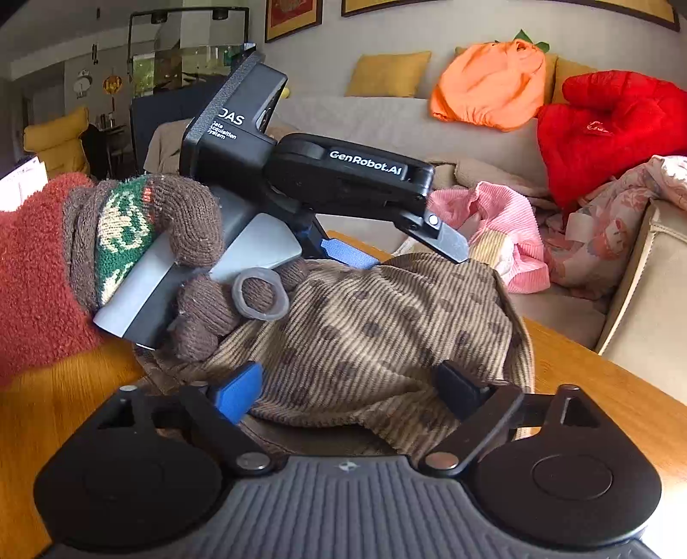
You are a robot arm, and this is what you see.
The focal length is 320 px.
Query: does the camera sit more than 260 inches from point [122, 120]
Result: No
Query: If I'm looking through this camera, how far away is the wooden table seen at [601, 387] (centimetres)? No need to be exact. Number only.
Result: 18
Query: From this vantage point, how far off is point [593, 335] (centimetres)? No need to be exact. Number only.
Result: 32
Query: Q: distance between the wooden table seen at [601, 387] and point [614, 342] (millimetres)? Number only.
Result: 92
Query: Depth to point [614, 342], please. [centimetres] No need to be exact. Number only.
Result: 23
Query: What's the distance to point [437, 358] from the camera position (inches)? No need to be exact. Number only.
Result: 6
